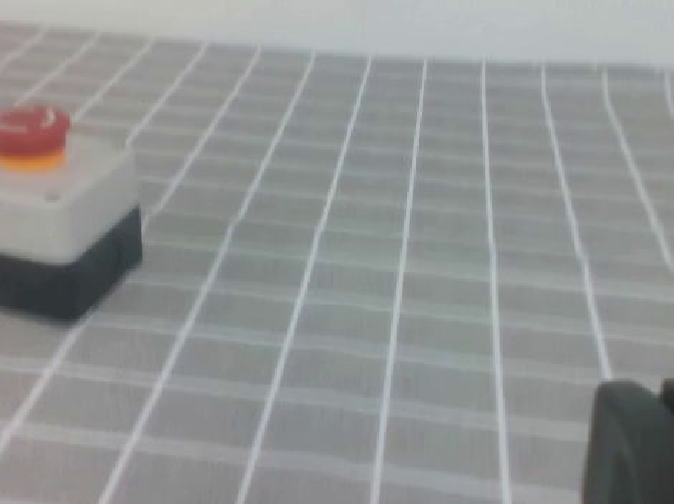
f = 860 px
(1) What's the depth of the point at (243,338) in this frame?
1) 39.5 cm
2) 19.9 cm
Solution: 1
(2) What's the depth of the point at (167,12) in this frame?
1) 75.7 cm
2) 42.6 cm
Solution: 1
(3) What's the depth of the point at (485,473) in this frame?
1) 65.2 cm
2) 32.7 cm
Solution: 2
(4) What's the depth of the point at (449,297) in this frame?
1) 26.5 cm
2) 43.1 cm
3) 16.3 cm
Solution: 2
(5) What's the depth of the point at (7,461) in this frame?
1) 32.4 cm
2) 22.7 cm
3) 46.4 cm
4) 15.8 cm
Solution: 1
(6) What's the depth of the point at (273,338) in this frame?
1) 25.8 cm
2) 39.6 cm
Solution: 2
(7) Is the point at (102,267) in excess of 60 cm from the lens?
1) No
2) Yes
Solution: 1
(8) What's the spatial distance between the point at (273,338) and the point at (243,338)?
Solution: 1.4 cm
